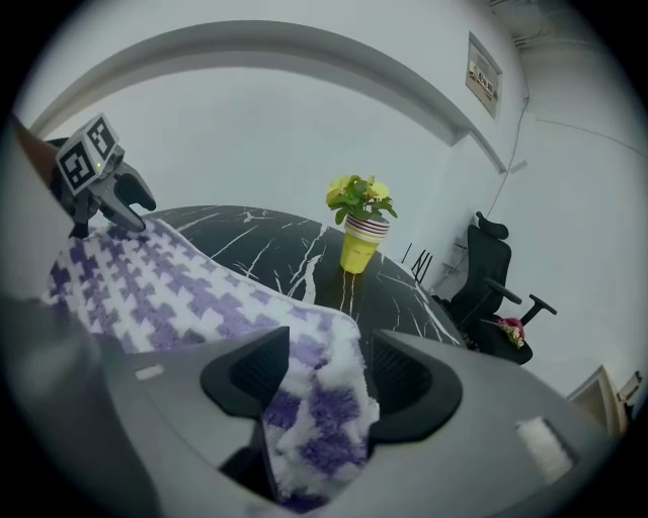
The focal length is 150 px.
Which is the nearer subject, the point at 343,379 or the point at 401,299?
the point at 343,379

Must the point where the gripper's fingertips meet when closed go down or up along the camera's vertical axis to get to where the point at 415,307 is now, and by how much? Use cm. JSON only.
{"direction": "down", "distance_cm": 3.6}

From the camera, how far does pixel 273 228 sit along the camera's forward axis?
0.371 meters

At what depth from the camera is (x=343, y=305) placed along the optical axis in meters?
0.207

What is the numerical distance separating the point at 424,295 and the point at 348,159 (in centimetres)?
70.1

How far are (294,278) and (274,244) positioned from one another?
11.0 cm

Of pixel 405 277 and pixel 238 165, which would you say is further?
pixel 238 165

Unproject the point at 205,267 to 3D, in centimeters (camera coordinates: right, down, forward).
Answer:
(-17.4, 1.8, 18.4)

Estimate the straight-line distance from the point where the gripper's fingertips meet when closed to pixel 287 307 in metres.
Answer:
0.074

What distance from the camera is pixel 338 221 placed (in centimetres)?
27.5

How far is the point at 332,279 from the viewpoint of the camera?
0.822 feet

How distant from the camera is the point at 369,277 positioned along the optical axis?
0.281 m

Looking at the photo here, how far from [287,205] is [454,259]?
1.418m

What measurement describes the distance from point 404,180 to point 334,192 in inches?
31.20

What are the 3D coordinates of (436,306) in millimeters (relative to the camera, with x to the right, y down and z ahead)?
(209, 97, 248)

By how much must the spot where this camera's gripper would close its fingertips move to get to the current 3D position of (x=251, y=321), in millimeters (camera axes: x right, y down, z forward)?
(-71, 15, 34)

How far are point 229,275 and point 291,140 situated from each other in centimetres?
67.9

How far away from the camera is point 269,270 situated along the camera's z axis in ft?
0.759

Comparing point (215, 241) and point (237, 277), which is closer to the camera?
point (237, 277)

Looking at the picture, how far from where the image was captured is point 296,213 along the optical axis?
777mm

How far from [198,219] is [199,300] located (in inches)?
11.71

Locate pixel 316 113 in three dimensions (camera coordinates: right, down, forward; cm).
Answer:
(-4.9, -63.6, 54.1)

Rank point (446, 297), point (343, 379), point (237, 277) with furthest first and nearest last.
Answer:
point (446, 297) > point (237, 277) > point (343, 379)

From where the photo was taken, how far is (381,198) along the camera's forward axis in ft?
0.717

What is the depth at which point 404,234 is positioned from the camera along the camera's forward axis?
100.8 cm

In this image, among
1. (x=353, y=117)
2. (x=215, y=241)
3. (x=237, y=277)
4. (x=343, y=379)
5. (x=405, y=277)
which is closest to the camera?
(x=343, y=379)

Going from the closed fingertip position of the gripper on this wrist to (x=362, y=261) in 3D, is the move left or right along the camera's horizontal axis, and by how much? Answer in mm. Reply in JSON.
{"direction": "right", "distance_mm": 70}
